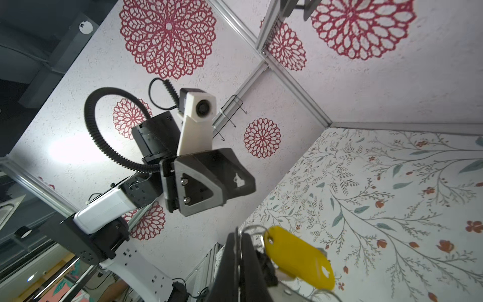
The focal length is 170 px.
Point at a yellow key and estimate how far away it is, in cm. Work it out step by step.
Position in the image: (300, 258)
Edges: (263, 238), (335, 281)
Span in the image = sqrt((335 - 263)^2 + (281 - 238)^2) = 84 px
Real span ≈ 4.5 cm
Distance = focal length * real span / span in the image = 170 * 4.5 / 84 = 9.1 cm
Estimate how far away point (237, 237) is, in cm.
8.8
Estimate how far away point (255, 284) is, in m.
0.061
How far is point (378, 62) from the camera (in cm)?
36.9
